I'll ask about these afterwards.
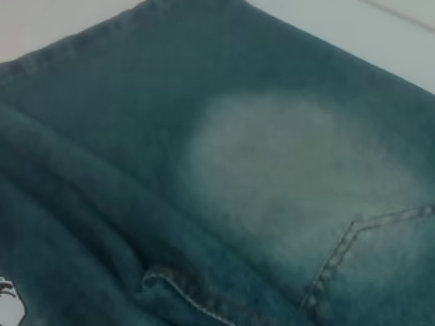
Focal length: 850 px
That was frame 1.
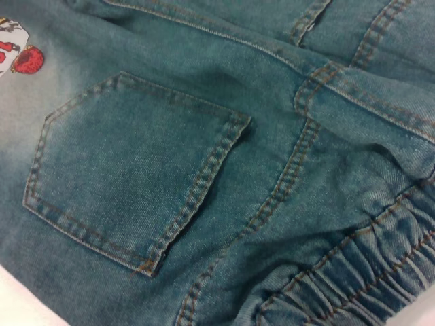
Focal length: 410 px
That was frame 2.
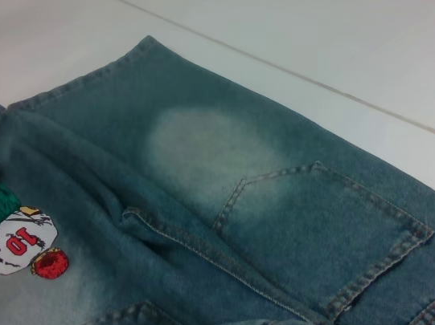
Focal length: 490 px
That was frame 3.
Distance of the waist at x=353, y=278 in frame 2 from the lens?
approx. 196 millimeters
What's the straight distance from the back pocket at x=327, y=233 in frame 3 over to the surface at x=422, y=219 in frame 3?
approx. 65 millimeters
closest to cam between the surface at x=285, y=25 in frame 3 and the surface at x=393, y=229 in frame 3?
the surface at x=393, y=229 in frame 3
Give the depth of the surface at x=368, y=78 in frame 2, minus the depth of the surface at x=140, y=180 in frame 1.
-211 millimeters
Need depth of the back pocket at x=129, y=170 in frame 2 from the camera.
approx. 257 millimeters
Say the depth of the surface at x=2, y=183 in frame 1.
approx. 446 millimeters
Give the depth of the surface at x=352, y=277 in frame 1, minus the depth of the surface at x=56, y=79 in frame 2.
60 millimeters
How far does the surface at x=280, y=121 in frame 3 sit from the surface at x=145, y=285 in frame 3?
approx. 186 millimeters
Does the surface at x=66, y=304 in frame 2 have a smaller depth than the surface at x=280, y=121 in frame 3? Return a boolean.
true
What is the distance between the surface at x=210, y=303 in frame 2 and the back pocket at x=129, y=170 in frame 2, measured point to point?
approx. 96 millimeters
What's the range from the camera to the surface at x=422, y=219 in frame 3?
approx. 341 millimeters
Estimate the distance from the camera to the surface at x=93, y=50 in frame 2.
approx. 301 millimeters
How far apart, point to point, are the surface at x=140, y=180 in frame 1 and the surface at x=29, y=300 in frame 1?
approx. 82 millimeters
